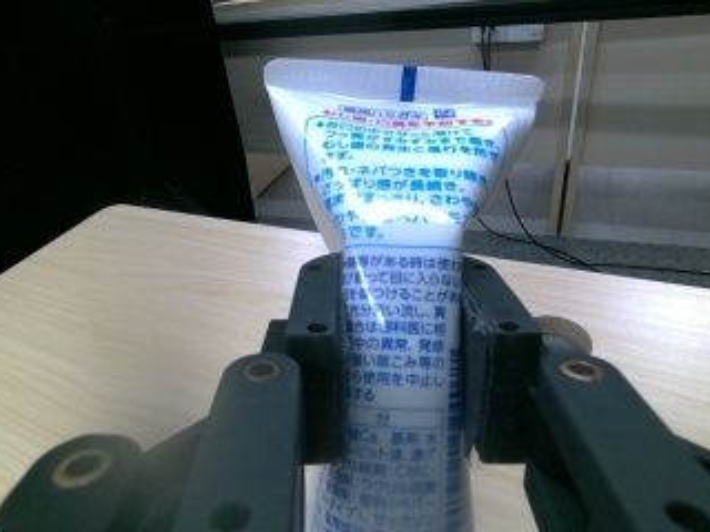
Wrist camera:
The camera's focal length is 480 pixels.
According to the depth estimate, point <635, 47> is 119cm from the camera.
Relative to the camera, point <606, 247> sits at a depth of 156cm.
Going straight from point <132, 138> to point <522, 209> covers 119cm.
